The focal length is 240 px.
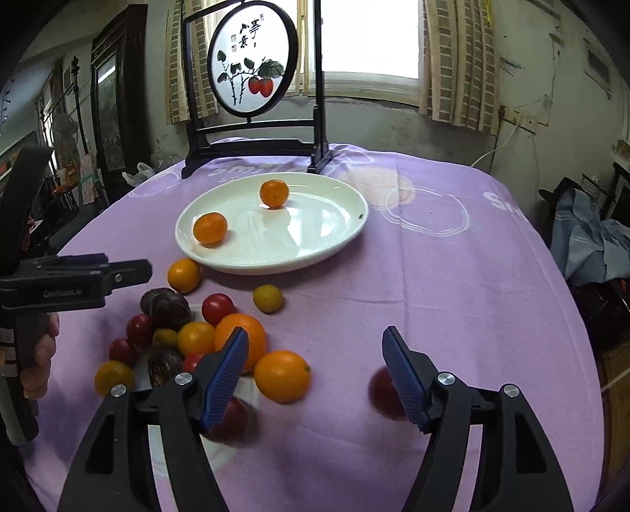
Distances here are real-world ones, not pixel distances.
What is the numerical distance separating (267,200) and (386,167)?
0.891 feet

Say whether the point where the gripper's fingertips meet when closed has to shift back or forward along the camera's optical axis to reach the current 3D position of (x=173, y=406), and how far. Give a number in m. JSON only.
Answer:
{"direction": "back", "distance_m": 0.072}

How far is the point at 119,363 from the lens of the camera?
0.146 m

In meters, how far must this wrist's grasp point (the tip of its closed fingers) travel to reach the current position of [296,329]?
0.083

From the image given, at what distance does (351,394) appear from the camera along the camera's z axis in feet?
0.534

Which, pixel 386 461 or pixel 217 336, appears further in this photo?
pixel 217 336

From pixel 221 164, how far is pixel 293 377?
58.7 cm

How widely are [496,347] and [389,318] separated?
11.2cm

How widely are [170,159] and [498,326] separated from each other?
5.861 feet

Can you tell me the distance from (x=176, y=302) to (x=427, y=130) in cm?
111.2

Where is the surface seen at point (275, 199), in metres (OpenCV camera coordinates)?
(-0.061, -0.102, 0.344)

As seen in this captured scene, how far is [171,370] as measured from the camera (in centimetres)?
14.3

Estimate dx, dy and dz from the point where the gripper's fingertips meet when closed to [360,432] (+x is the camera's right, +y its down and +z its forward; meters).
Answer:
(0.030, 0.078, 0.010)

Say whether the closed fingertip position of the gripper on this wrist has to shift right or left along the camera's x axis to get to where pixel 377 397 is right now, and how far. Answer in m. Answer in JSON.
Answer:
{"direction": "right", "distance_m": 0.038}

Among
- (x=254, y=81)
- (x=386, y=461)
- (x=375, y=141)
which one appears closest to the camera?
(x=386, y=461)

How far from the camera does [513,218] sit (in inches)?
12.97

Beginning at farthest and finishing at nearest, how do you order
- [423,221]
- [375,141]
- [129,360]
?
[375,141] > [423,221] > [129,360]

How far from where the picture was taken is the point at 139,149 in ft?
3.755

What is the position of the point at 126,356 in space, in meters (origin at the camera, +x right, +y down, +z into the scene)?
(-0.174, 0.081, 0.160)

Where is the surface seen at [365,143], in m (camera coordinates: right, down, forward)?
(0.227, -0.576, 1.002)

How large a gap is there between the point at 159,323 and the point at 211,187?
33.7cm

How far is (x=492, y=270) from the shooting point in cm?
24.4

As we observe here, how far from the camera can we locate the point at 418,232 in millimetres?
304

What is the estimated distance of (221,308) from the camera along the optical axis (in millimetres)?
197

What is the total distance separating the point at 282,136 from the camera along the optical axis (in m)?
1.078

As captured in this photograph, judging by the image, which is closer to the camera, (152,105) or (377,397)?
(377,397)

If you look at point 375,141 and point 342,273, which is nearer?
point 342,273
